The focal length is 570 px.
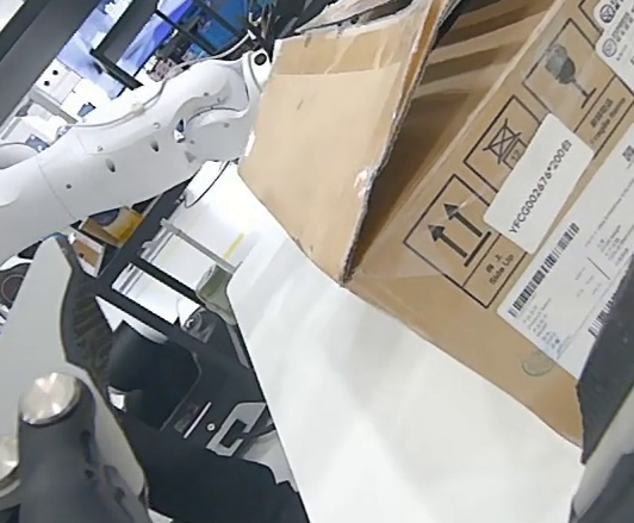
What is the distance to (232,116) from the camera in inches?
24.24

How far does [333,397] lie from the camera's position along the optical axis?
497mm

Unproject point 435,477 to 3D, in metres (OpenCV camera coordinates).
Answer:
(0.070, 0.132, 0.362)

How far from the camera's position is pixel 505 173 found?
21.8cm

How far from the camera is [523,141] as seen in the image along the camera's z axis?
21.6 cm

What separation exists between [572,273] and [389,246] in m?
0.087

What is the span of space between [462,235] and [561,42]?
8.6 centimetres

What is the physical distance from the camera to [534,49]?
0.675ft

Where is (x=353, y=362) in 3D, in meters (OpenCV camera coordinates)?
(0.028, 0.090, 0.503)

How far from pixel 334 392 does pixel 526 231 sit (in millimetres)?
304

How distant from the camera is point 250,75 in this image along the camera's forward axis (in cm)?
60.8

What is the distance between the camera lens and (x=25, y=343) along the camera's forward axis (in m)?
0.099

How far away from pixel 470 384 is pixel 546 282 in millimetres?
156

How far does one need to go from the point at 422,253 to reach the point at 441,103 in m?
0.066

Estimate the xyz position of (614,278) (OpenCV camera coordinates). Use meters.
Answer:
(0.131, 0.011, 0.248)

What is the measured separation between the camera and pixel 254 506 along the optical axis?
122.6cm

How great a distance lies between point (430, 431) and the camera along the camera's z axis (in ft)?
1.266

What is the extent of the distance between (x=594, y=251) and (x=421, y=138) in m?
0.090
